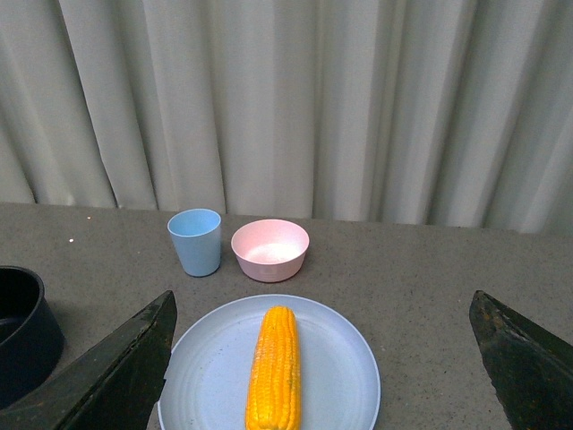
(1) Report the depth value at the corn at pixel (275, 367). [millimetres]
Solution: Around 347 millimetres.
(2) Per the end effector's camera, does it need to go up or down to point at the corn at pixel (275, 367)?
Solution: Down, toward the corn at pixel (275, 367).
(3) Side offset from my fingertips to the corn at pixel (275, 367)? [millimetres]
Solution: Just about 20 millimetres left.
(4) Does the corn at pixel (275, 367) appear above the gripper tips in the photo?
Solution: No.
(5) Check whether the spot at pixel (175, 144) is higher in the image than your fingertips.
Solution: Yes.
